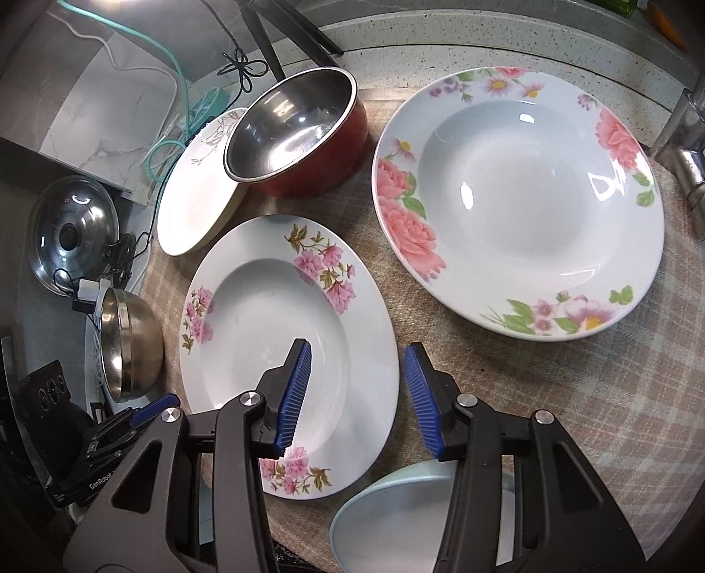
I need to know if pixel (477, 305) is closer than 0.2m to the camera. yes
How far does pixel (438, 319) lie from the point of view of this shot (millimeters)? Measured from the camera, pixel (438, 319) is 148mm away.
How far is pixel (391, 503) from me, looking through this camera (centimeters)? Pixel (391, 503) lies at roughly 10.3cm from the camera.
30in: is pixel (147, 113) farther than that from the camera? no
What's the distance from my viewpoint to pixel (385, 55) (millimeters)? From the viewpoint of this photo, pixel (385, 55) is 252mm away.
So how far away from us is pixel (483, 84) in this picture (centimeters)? The camera sees pixel (483, 84) at a depth of 13.6cm.
